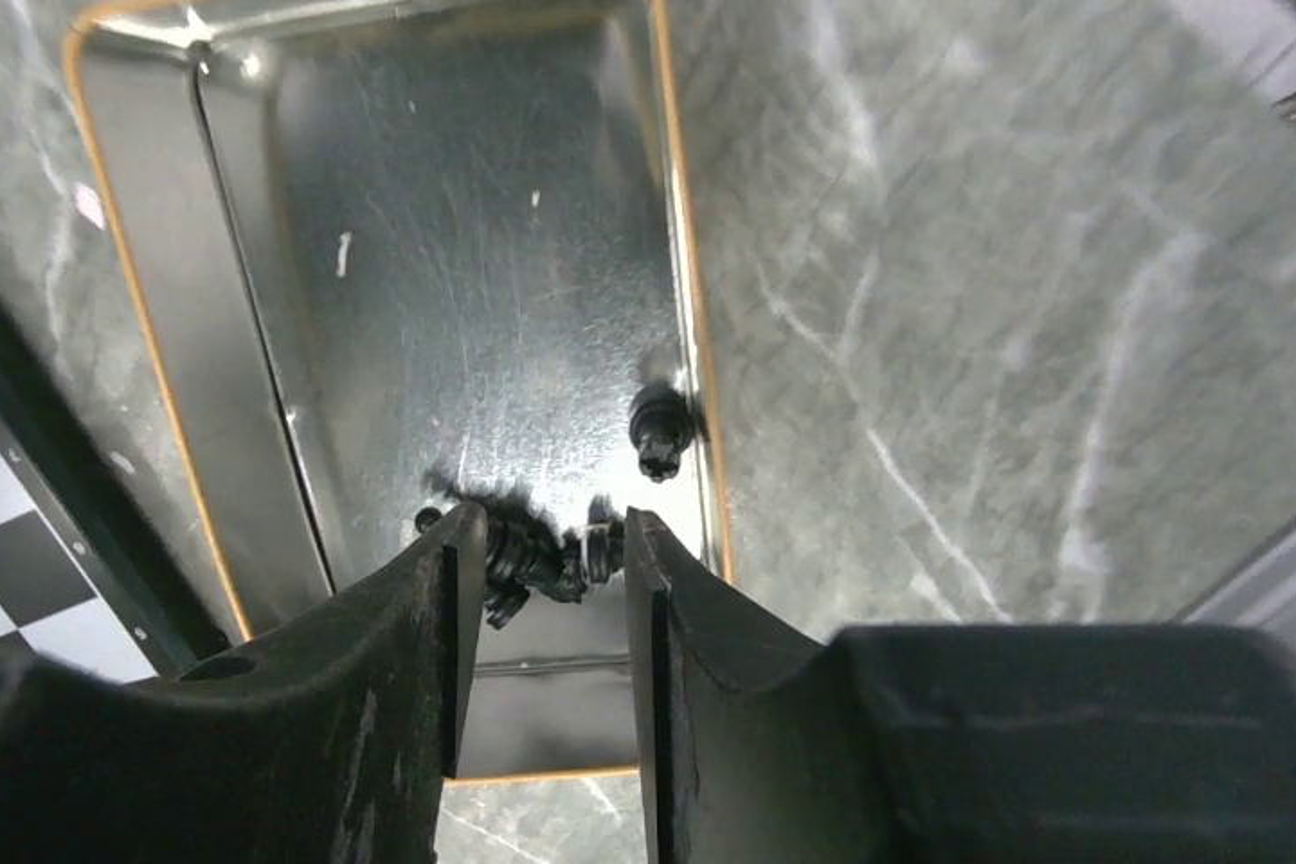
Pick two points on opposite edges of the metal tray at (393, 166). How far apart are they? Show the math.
Physical span ≈ 12.8 cm
Edges: (146, 325), (691, 260)
Span in pixels = √((691 - 146)² + (325 - 260)²) = 549 px
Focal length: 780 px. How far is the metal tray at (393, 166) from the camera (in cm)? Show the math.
Distance = focal length · physical span / span in pixels = 780 · 12.8 / 549 = 18.2 cm
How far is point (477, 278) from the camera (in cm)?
20.6
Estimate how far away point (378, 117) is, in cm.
19.4
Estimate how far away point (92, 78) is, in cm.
15.3
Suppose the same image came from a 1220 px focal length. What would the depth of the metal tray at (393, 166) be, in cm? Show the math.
Distance = focal length · physical span / span in pixels = 1220 · 12.8 / 549 = 28.4 cm
